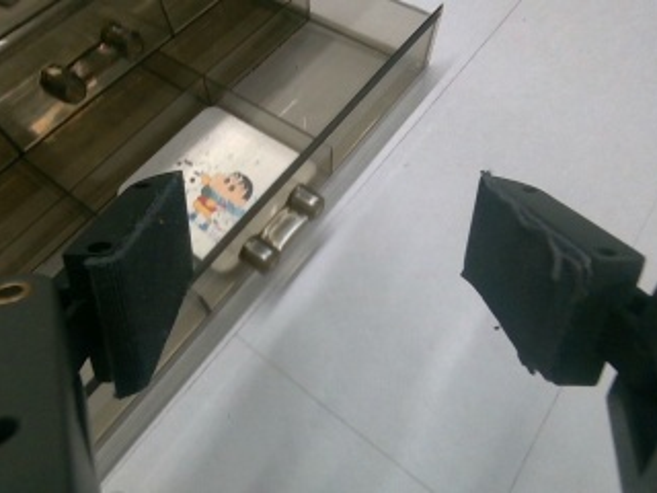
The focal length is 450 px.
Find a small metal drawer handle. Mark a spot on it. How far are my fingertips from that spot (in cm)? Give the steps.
Where the fingertips would meet: at (319, 227), depth ≈ 10.8 cm
Small metal drawer handle: at (265, 245), depth ≈ 14.6 cm
Forward = object depth - fingertip depth = 14.6 - 10.8 = 3.8 cm
Right of the fingertips ≈ -1.6 cm
Down from the fingertips ≈ 0.4 cm
Straight-line distance = √(forward² + right² + down²) = √(3.8² + (-1.6)² + 0.4²) = 4.1 cm
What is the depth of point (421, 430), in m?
0.13
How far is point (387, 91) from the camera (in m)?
0.20
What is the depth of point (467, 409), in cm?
13.4
